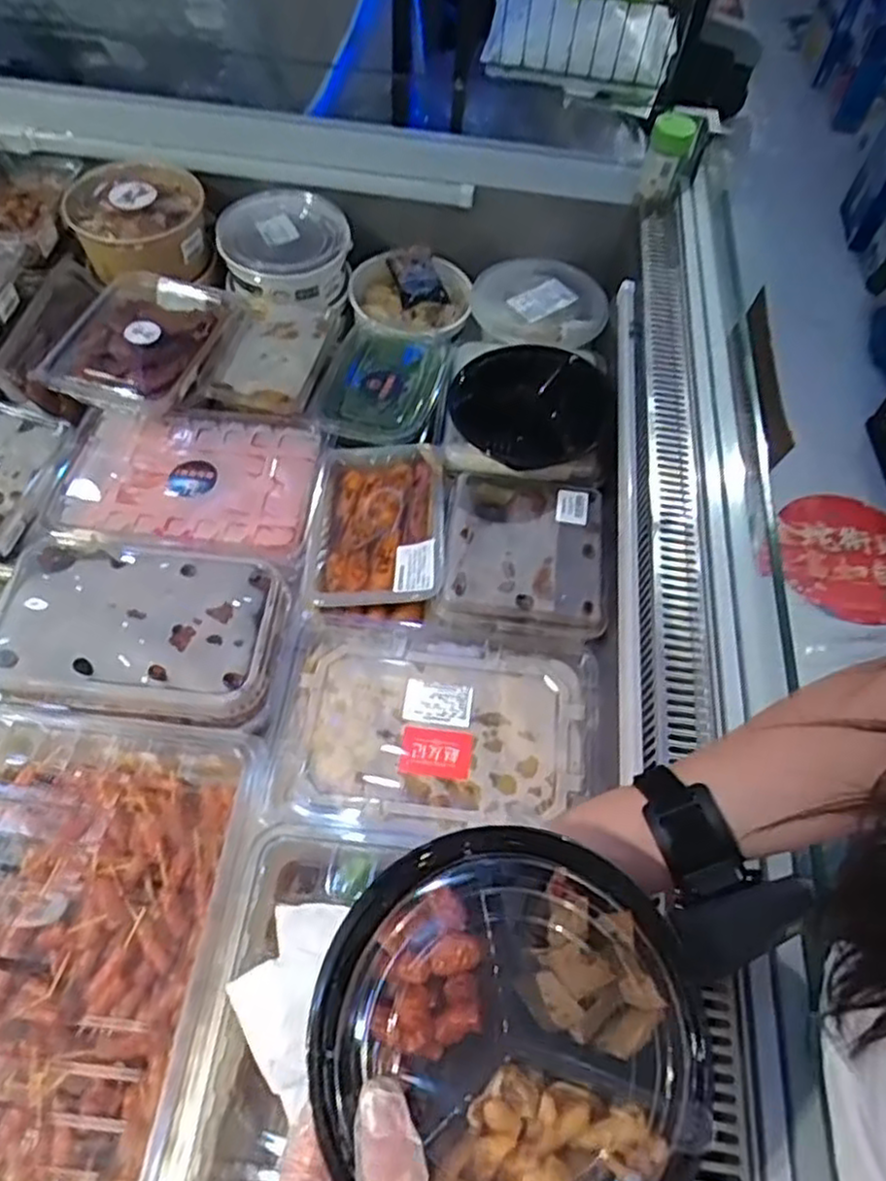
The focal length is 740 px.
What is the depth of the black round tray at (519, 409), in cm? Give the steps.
Edges: (446, 409), (610, 409)
True size ≈ 17.6 cm
Apparent size = 610 - 446 = 164 px
Depth = focal length · true size / apparent size = 740 · 17.6 / 164 = 79.4 cm
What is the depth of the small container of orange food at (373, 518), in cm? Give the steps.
Edges: (373, 449), (373, 608)
True size ≈ 16.4 cm
Apparent size = 608 - 449 = 159 px
Depth = focal length · true size / apparent size = 740 · 16.4 / 159 = 76.3 cm
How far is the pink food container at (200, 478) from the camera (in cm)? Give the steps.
Edges: (69, 469), (312, 497)
True size ≈ 25.6 cm
Apparent size = √((312 - 69)² + (497 - 469)²) = 245 px
Depth = focal length · true size / apparent size = 740 · 25.6 / 245 = 77.3 cm
